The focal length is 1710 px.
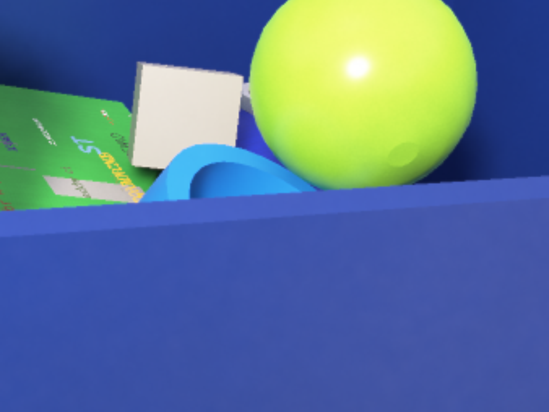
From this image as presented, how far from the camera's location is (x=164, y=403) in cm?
42.8

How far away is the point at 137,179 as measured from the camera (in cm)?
64.1

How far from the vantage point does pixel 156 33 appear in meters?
0.72

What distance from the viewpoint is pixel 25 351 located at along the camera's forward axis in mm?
400

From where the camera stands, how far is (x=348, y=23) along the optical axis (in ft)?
1.79

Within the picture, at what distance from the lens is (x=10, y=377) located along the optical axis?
40.2cm

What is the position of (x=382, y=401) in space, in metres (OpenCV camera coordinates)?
(0.029, 0.053, 0.464)

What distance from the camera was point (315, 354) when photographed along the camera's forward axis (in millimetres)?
444

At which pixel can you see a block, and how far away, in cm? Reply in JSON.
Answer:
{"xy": [181, 112], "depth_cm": 62.1}

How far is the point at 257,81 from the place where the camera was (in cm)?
56.5

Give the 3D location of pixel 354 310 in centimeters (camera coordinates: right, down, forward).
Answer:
(2.1, 2.7, 44.2)
